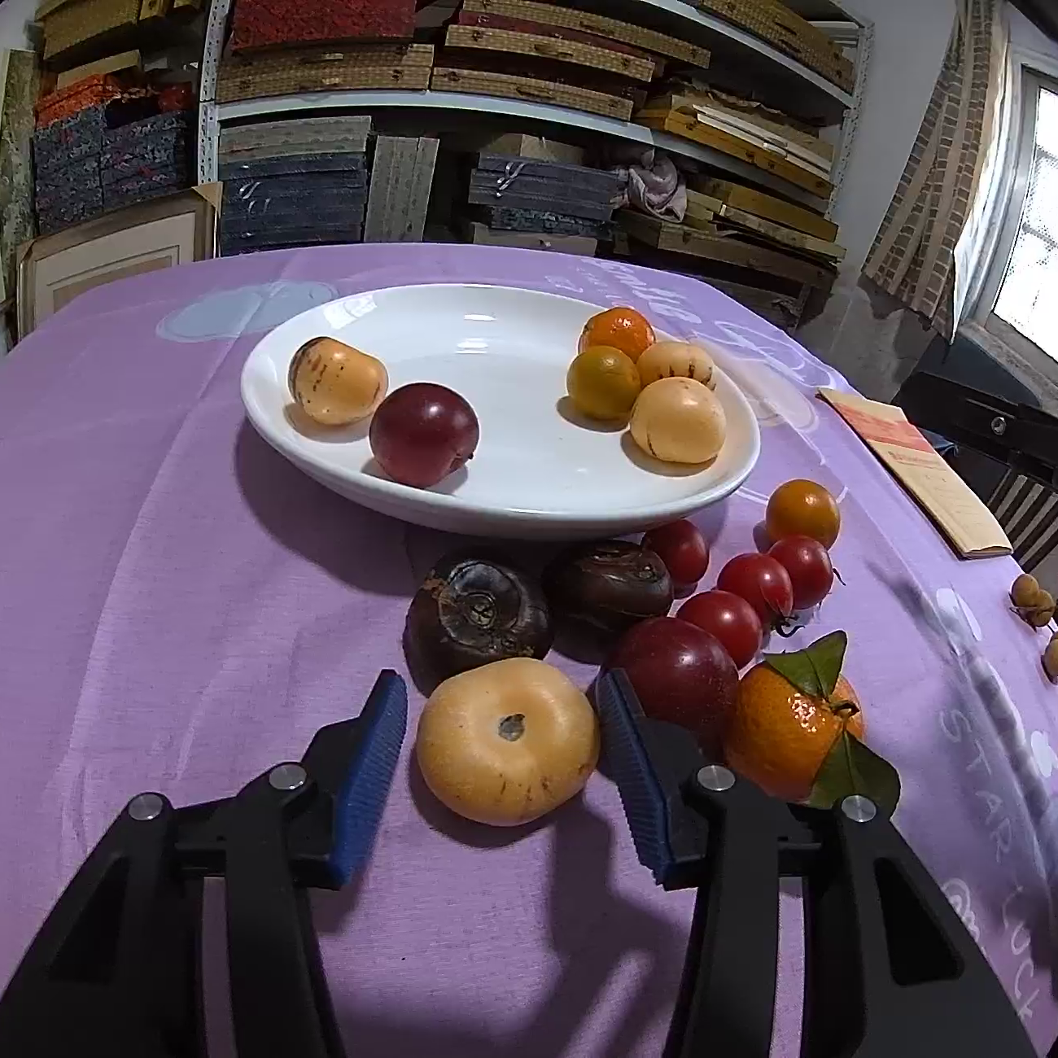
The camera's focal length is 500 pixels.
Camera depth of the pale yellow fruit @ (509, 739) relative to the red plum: closer.
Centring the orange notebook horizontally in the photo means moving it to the left.
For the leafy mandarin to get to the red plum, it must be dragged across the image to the left.
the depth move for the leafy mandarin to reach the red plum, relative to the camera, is farther
